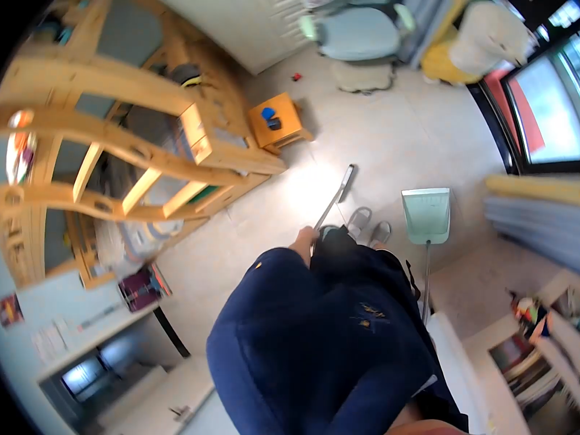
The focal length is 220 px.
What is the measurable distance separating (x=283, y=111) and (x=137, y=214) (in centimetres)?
129.6

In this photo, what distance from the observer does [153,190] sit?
1454 mm

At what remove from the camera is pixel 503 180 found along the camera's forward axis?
1.040 m

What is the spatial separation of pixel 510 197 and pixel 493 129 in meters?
0.530

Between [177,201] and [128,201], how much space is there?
30.5cm

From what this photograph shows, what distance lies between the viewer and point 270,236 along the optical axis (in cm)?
150.8

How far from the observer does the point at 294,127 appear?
123.4 cm

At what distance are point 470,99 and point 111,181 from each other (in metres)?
3.074

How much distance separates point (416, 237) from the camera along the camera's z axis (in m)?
1.014

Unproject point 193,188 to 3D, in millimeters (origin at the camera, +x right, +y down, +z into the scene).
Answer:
(-486, -149, 1044)

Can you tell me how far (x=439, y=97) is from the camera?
1.145 metres

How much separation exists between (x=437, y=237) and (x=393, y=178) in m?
0.538

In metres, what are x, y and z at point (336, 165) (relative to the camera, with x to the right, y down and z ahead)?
(0.303, -0.344, 1.431)

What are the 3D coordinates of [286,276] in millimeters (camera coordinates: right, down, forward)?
(-5, 72, 265)

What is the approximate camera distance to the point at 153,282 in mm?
2176

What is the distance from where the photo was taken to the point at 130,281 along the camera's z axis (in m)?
1.883

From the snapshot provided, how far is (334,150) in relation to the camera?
1436 millimetres
